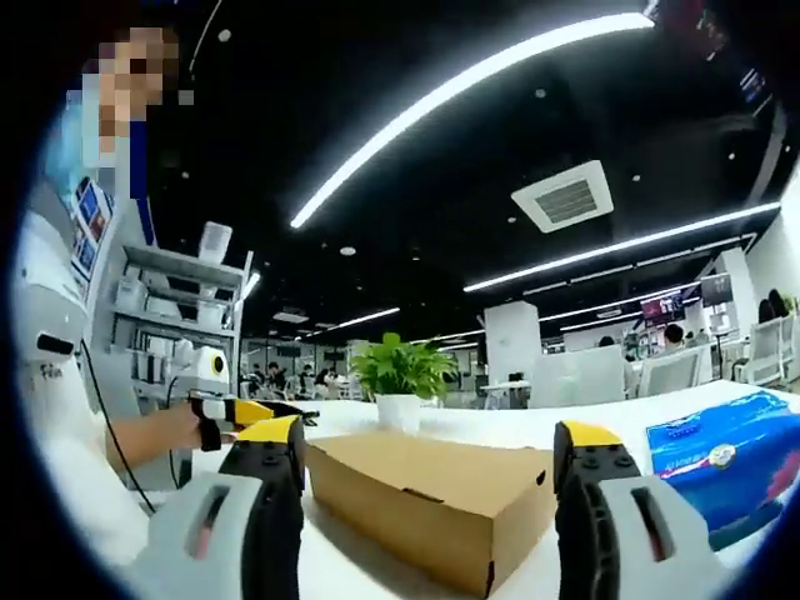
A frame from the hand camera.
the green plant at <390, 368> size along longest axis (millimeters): 359
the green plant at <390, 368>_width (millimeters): 165
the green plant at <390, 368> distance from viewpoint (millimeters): 802
